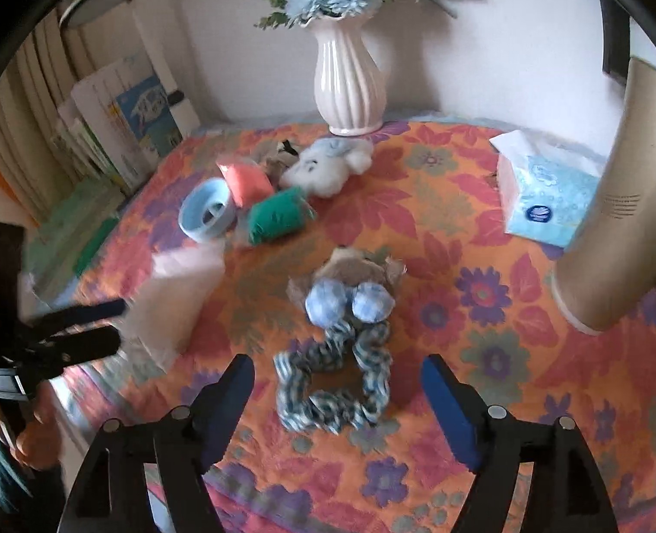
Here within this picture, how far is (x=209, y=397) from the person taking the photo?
0.074m

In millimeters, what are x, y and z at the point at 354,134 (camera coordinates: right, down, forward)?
(34, -174, 321)

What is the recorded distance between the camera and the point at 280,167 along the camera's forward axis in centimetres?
27.0

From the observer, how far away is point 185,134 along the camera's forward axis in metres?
0.459

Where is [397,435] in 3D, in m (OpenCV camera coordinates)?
(0.036, 0.087, 0.115)

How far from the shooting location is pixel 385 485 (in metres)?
0.098

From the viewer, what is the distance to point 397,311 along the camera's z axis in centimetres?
16.0

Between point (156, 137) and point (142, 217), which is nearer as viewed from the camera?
point (142, 217)

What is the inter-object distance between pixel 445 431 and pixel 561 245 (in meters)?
0.179

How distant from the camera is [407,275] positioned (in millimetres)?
174

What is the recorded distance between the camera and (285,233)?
0.225 m

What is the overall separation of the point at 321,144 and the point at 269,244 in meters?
0.111

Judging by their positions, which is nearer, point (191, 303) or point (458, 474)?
point (458, 474)

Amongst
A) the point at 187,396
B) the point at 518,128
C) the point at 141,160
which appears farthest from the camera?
the point at 141,160

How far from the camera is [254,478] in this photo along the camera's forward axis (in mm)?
110

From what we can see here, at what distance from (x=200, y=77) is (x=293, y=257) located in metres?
0.511

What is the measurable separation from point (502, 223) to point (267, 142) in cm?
33.1
